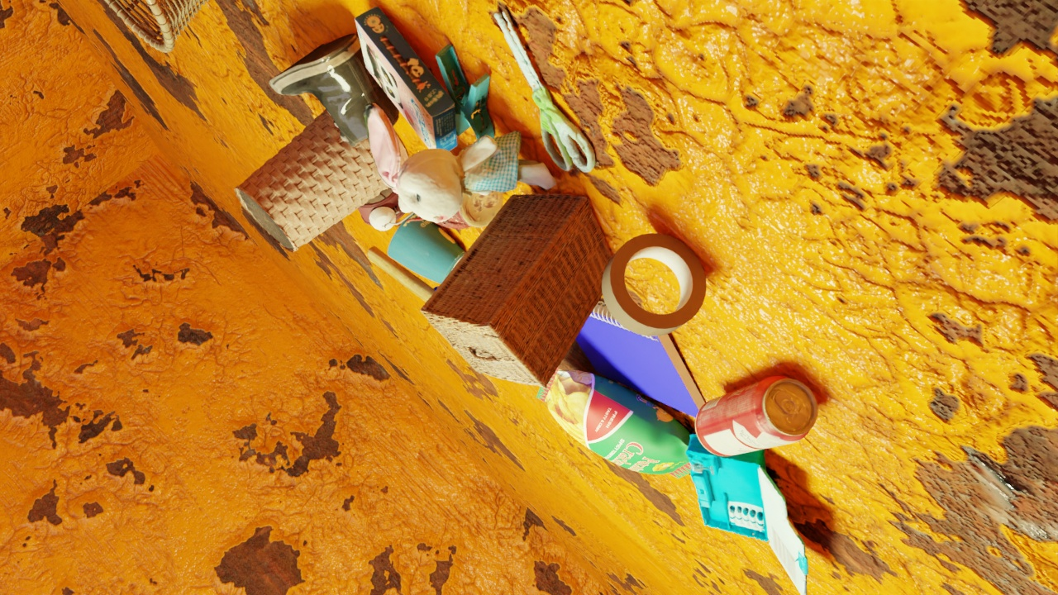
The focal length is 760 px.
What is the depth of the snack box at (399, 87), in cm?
84.8
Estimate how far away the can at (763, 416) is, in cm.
79.7
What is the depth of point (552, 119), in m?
0.696
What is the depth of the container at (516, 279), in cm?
82.1
